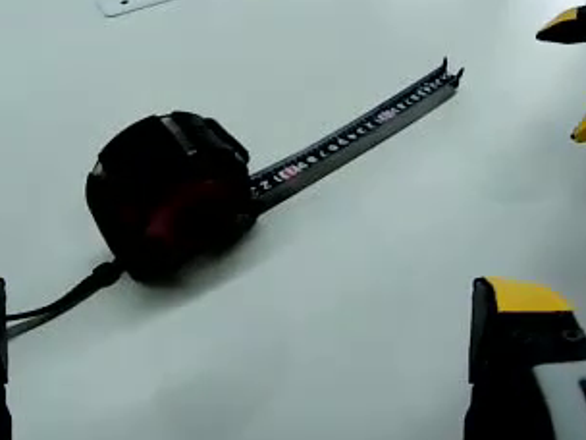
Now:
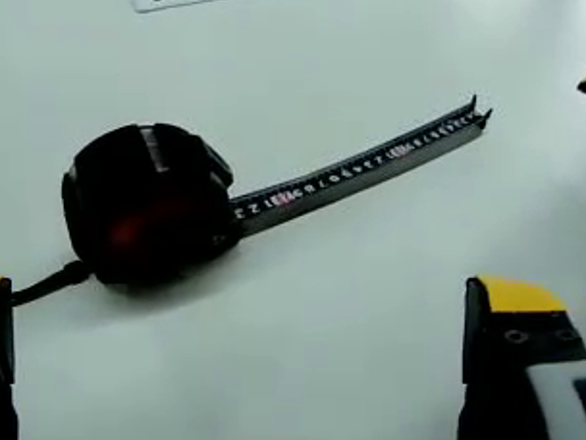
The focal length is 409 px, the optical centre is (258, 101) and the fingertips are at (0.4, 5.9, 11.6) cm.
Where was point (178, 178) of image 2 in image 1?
[205, 160]
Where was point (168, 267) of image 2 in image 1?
[196, 253]
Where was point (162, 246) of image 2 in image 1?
[192, 232]
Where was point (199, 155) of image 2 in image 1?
[219, 136]
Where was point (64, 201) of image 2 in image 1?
[89, 202]
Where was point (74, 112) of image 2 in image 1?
[64, 122]
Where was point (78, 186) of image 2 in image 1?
[107, 183]
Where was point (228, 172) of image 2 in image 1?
[245, 150]
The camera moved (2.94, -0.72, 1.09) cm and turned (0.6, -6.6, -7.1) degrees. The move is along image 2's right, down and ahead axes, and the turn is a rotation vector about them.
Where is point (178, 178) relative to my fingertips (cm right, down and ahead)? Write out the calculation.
In image 1: (205, 160)
Lens distortion: small
Corrected for the turn = (205, 160) rotated by (-0.6, 6.6, 7.1) degrees = (245, 160)
Disparity in x = 245 - 178 = 67 px
Pixels from centre = 245 - 258 = -13 px
Depth = (focal length * move right - pixels from centre * move ahead) / disparity = (409 * 2.94 - (-13) * 1.09) / 67 = (1202.46 - (-14.17)) / 67 = 1216.63 / 67 = 18.2 cm
Right of the camera = (x - centre x) * depth / focal length = (178 - 258) * 18.2 / 409 = -3.6 cm
Down from the camera = (y - centre y) * depth / focal length = (178 - 101) * 18.2 / 409 = 3.4 cm
From the fingertips = (right, down, depth) - fingertips = (-3.6, 3.4, 18.2) - (0.4, 5.9, 11.6) = (-4.0, -2.5, 6.6) cm
If I closed now, would that point be between the fingertips? no
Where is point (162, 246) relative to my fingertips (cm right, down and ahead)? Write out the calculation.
In image 1: (192, 232)
Lens distortion: small
Corrected for the turn = (192, 232) rotated by (-0.6, 6.6, 7.1) degrees = (224, 229)
Disparity in x = 224 - 162 = 62 px
Pixels from centre = 224 - 258 = -34 px
Depth = (focal length * move right - pixels from centre * move ahead) / disparity = (409 * 2.94 - (-34) * 1.09) / 62 = (1202.46 - (-37.06)) / 62 = 1239.52 / 62 = 20.0 cm
Right of the camera ~ -5.0 cm
Down from the camera ~ 7.5 cm
From the fingertips = (right, down, depth) - fingertips = (-5.0, 7.5, 20.0) - (0.4, 5.9, 11.6) = (-5.4, 1.6, 8.4) cm
If I closed now, would that point be between the fingertips? no
